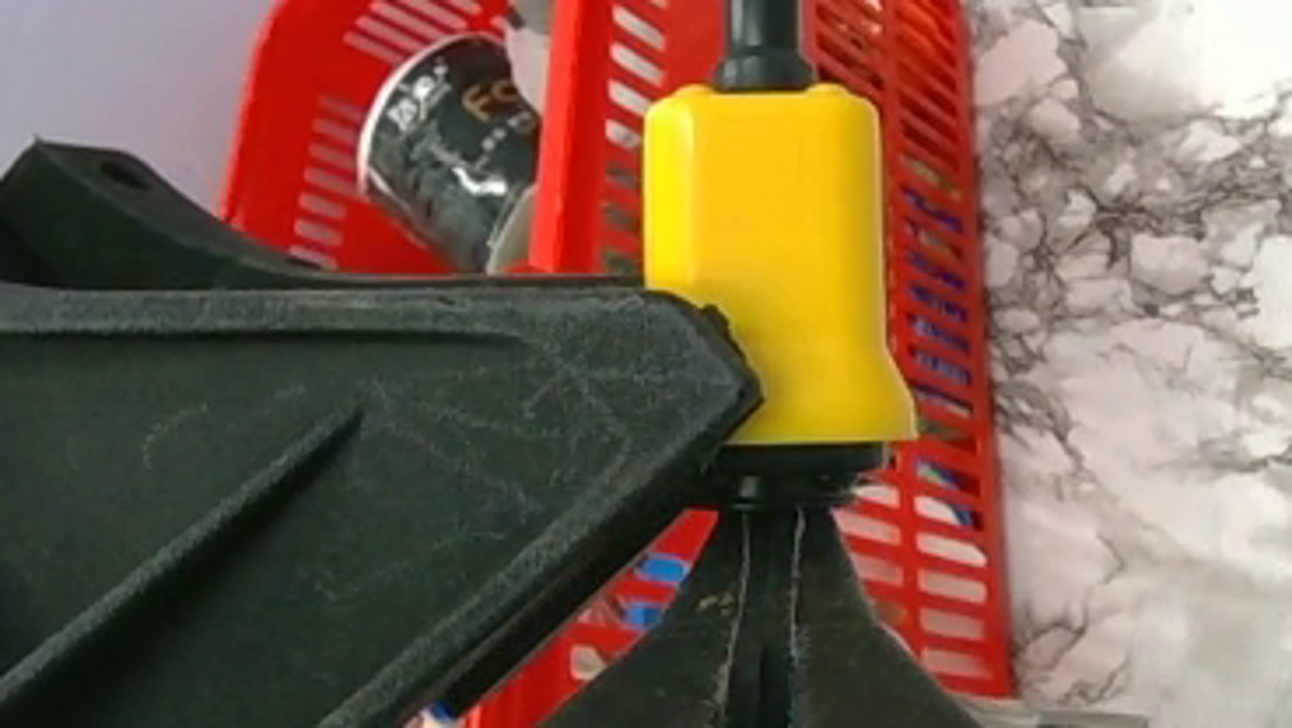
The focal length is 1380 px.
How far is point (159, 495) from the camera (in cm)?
12.6
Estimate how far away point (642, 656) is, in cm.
10.3
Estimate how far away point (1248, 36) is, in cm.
53.0
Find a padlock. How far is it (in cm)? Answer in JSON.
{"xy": [775, 257], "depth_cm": 12.6}
